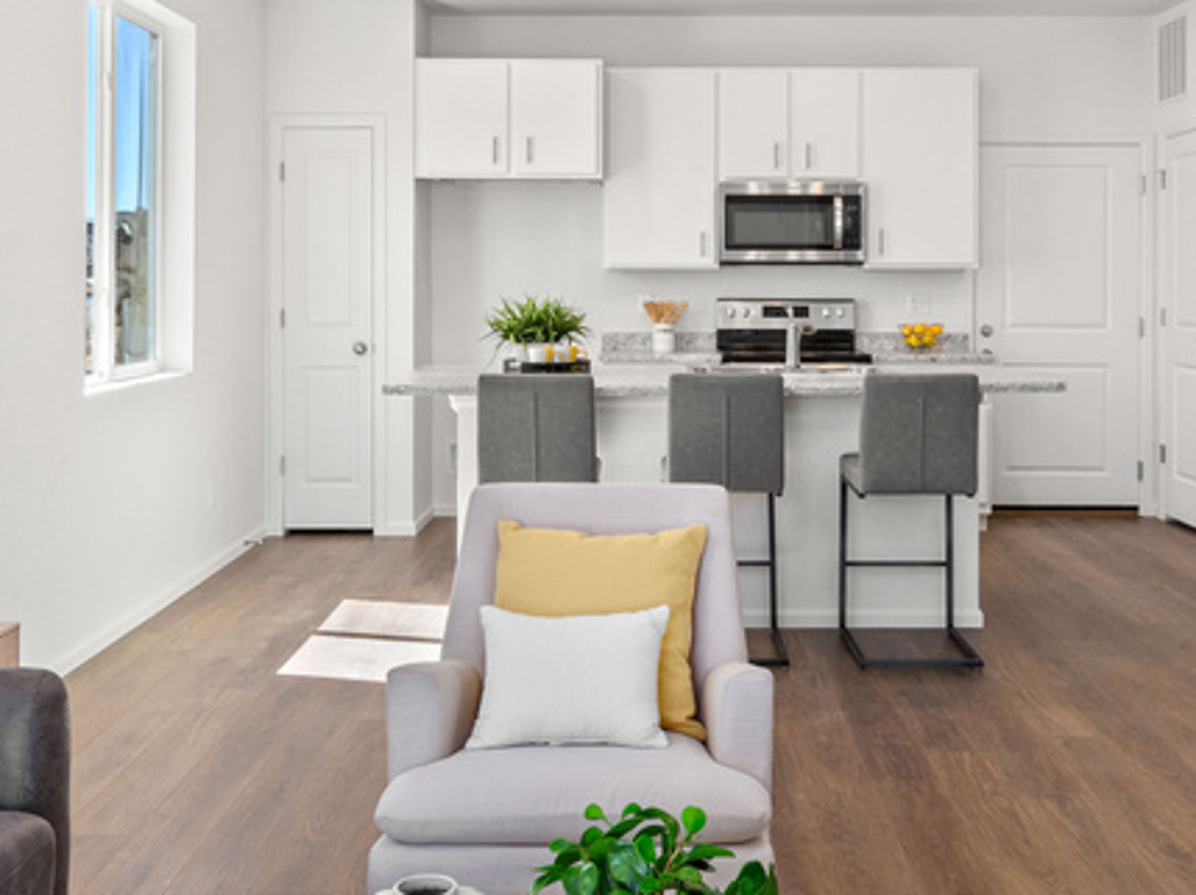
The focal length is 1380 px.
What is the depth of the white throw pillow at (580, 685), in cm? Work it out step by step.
Edges: (465, 742), (666, 742)
Actual size ~ 37.3 cm
Size in pixels = 666 - 465 = 201 px
Distance = focal length * actual size / size in pixels = 1380 * 37.3 / 201 = 256.1 cm
